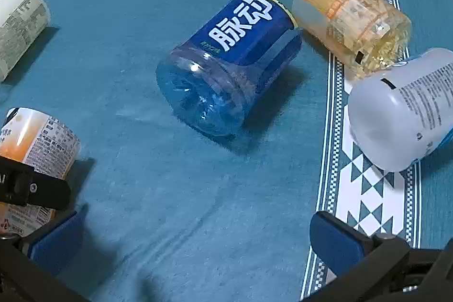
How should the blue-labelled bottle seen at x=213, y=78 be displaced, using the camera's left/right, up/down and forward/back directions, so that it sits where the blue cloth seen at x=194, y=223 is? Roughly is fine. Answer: left by 0 in, down by 3 in and forward by 1 in
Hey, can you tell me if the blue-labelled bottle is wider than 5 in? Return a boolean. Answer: false
